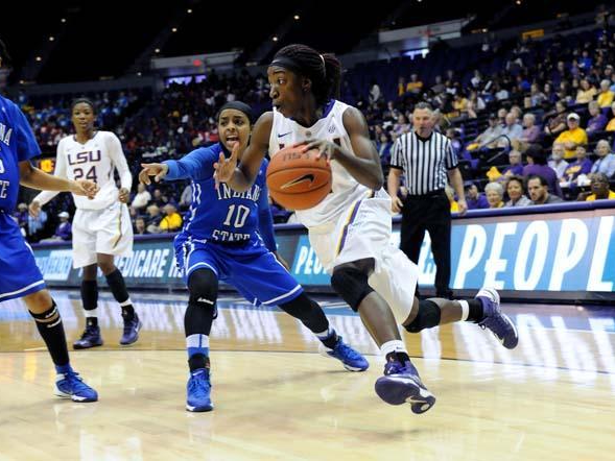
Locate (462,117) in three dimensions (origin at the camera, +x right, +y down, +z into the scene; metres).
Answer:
(3.67, -2.69, 18.52)

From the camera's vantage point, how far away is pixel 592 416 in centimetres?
314

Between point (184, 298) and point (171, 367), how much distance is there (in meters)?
6.05

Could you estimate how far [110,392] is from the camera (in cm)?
412

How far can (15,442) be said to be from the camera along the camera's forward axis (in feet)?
10.0

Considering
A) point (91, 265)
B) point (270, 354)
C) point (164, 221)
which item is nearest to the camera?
point (270, 354)

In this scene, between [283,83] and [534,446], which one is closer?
[534,446]

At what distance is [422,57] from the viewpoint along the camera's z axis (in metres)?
26.4

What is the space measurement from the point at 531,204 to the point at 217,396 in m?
5.23

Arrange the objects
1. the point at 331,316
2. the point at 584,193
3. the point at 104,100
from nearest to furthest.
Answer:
the point at 331,316
the point at 584,193
the point at 104,100

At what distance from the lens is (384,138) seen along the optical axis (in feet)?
59.5

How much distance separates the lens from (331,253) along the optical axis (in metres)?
3.53

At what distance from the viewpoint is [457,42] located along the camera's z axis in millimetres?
28895

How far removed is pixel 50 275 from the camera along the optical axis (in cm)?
1549

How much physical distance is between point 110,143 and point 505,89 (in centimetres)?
1439

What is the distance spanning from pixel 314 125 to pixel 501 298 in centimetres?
498

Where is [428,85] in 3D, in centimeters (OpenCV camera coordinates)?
(380, -457, 2449)

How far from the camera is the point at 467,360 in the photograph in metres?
4.71

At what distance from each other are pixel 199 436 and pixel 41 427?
2.49ft

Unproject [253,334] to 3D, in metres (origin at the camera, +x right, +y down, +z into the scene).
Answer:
(-0.46, 0.88, 6.65)

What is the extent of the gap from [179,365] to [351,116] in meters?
2.32

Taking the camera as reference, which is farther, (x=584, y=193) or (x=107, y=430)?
(x=584, y=193)

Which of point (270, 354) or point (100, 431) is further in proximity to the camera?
point (270, 354)
